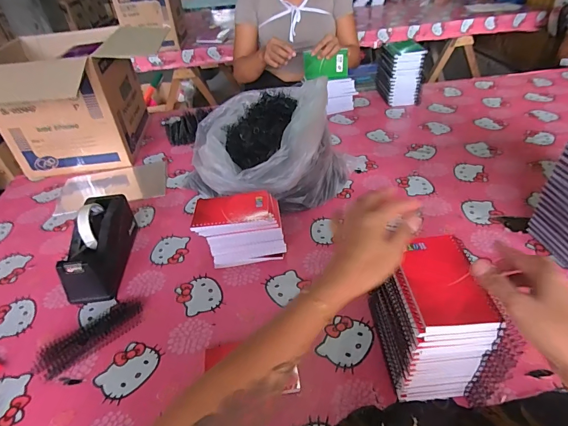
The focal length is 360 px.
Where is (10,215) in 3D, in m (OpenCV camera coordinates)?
(-0.679, 0.007, 0.901)

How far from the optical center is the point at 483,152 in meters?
0.943

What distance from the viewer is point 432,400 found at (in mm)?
466

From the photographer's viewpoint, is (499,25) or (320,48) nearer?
(320,48)

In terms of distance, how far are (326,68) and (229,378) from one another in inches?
40.40

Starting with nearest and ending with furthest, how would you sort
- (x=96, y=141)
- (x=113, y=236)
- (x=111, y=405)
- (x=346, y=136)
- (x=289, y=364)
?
(x=289, y=364) → (x=111, y=405) → (x=113, y=236) → (x=96, y=141) → (x=346, y=136)

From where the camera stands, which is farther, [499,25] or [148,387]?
[499,25]

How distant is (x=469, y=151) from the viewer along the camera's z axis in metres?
0.952

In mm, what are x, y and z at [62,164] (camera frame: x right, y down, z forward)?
(-611, -135, 1002)

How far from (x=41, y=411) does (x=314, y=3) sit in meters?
1.369

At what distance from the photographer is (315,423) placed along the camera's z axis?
45.4cm

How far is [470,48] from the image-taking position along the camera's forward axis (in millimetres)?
2378

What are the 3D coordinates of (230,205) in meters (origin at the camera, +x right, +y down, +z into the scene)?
(-0.096, -0.013, 0.651)

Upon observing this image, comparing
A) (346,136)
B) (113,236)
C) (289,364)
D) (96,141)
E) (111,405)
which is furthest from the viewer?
(346,136)

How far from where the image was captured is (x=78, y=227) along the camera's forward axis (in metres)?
0.638

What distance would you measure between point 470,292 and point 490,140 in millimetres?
765

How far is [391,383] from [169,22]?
2.229 m

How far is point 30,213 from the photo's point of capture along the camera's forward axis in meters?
0.869

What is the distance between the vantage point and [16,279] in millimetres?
700

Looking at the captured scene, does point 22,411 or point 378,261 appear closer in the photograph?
point 378,261

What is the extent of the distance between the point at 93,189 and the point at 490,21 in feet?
8.094

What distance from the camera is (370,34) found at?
2.263m

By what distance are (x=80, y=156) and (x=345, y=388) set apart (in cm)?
90.4
